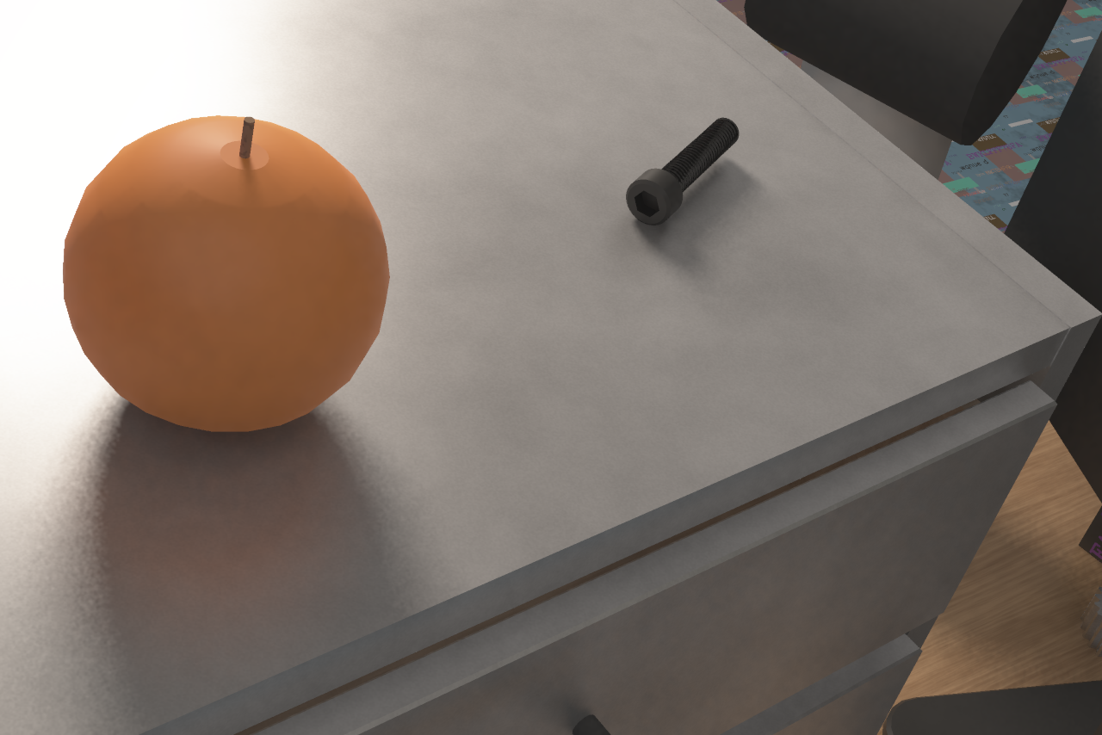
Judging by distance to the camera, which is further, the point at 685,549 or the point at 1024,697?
the point at 1024,697

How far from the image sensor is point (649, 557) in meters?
0.50

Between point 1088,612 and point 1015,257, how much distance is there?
48.9 centimetres

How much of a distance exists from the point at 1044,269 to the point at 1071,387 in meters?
0.34

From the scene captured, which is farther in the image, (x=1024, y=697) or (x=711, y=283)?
(x=1024, y=697)

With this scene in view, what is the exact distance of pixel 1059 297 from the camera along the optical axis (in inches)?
23.44

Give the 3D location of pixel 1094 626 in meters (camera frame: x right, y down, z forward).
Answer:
(0.301, 0.143, 1.034)

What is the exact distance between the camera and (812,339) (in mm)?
552

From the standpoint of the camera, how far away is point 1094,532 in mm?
1085

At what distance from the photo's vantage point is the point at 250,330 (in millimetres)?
424

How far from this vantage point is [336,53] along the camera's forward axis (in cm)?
60.9

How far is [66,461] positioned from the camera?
0.45 meters

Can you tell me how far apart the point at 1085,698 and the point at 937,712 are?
0.09m

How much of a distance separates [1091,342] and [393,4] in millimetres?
434

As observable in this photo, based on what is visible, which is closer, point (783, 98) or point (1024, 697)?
point (783, 98)

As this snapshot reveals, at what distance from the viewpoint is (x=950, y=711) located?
3.166ft

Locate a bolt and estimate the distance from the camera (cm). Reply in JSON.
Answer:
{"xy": [678, 174], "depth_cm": 57.9}

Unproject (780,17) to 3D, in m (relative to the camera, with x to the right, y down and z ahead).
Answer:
(0.100, -0.152, 0.812)
